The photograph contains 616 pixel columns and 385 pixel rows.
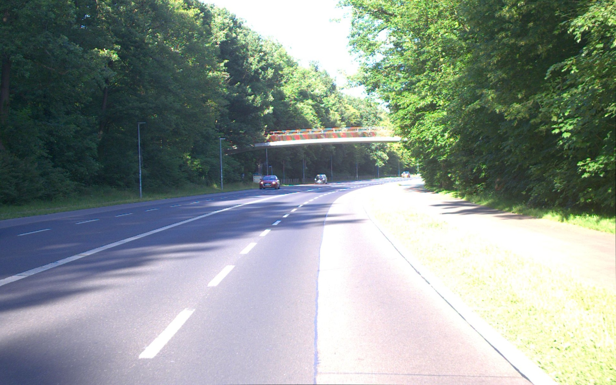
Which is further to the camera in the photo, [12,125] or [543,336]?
[12,125]

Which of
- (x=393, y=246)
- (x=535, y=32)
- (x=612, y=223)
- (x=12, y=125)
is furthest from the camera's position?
(x=12, y=125)

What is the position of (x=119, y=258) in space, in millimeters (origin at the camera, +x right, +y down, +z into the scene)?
(-3296, 1235, 19460)

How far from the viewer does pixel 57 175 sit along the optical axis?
63.5m

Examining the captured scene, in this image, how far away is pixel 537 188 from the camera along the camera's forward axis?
42.5m

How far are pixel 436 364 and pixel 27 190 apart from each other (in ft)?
157

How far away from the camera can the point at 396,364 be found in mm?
8807

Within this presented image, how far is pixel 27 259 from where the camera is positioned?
1935 centimetres

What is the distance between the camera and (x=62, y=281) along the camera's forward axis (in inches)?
603

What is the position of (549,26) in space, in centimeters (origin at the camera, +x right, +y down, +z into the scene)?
(585, -386, 2641)

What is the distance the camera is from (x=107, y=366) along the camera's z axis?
28.5ft

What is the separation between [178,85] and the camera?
7909 cm

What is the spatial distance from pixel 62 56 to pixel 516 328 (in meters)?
41.1

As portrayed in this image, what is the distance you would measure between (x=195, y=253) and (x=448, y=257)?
4.70 m

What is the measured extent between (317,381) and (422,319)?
3704 mm

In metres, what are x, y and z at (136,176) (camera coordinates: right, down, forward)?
(-12.19, -0.88, 79.09)

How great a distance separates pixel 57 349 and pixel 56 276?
6.87m

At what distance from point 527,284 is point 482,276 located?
172cm

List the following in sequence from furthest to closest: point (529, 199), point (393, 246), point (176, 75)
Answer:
point (176, 75) → point (529, 199) → point (393, 246)

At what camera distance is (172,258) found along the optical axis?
19.4 meters

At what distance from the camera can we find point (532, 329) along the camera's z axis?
35.4ft

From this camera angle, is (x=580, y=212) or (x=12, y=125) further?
(x=12, y=125)
